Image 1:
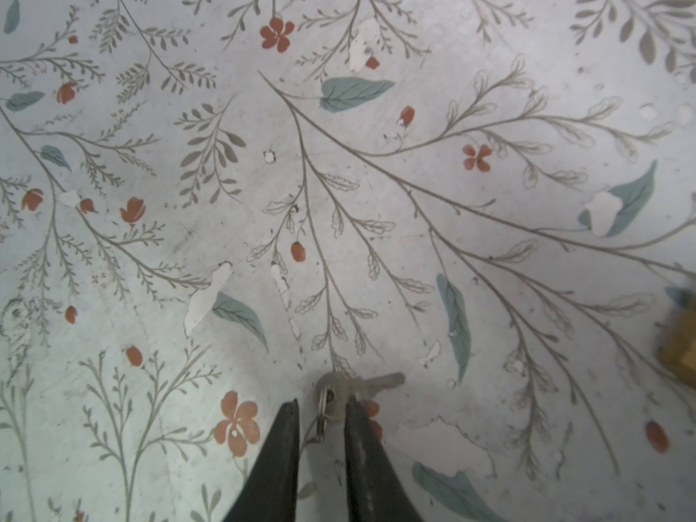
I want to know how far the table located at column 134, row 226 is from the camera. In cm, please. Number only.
12.4
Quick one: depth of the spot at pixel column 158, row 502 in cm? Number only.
10.3
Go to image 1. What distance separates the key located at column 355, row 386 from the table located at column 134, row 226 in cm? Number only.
11.5
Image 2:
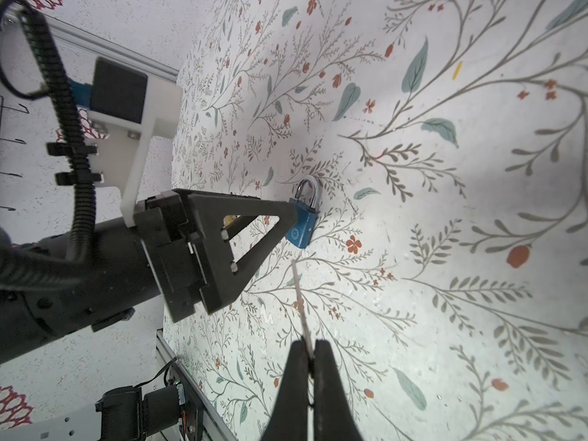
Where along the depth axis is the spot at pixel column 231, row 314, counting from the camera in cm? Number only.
36.8
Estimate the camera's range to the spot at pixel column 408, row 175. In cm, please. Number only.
16.0
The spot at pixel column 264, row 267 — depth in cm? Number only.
30.0
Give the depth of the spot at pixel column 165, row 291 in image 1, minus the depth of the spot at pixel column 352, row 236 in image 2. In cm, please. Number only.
-7.9
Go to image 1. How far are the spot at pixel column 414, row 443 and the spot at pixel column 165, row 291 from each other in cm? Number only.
11.1
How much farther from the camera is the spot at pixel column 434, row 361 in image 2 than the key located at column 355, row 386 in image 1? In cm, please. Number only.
3.5
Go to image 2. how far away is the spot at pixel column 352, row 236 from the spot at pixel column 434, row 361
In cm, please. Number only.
9.3
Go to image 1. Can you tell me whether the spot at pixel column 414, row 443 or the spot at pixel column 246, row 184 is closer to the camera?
spot at pixel column 414, row 443
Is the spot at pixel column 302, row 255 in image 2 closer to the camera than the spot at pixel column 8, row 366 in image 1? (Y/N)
N
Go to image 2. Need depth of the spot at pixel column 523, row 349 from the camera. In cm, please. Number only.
11.0
